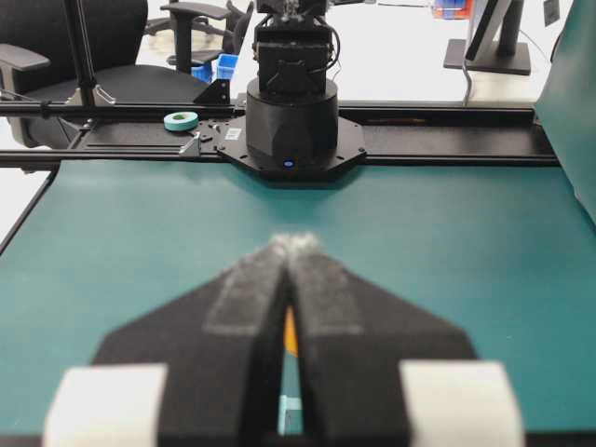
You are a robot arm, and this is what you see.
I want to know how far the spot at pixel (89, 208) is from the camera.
About 25.5 in from the camera.
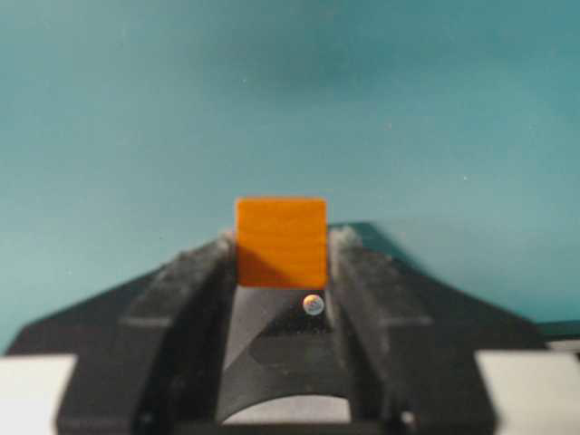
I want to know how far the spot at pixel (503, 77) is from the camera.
About 12.0 in from the camera.
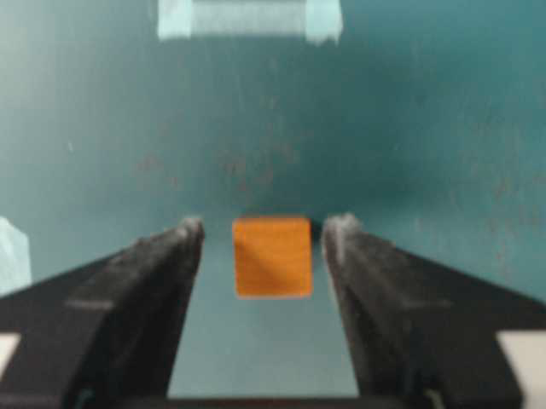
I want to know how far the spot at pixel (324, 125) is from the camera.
About 7.9 in from the camera.
